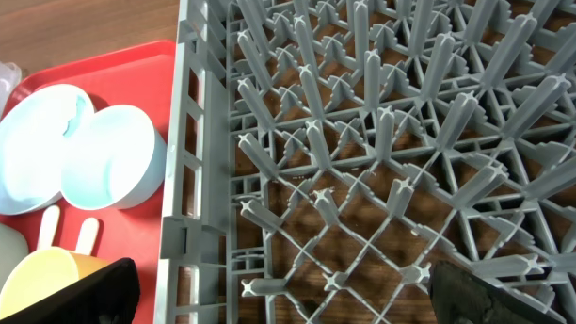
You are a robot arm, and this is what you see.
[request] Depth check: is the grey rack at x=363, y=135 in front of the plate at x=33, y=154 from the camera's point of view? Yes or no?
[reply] yes
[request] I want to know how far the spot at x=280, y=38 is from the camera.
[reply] I'd estimate 14.3 inches.
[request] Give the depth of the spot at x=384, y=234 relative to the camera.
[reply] 10.5 inches from the camera.
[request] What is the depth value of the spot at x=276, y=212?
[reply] Approximately 11.7 inches.
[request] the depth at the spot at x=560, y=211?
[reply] The camera is 9.1 inches from the spot at x=560, y=211.
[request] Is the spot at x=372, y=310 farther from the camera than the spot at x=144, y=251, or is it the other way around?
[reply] The spot at x=144, y=251 is further.
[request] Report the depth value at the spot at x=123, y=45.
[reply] Around 17.8 inches.
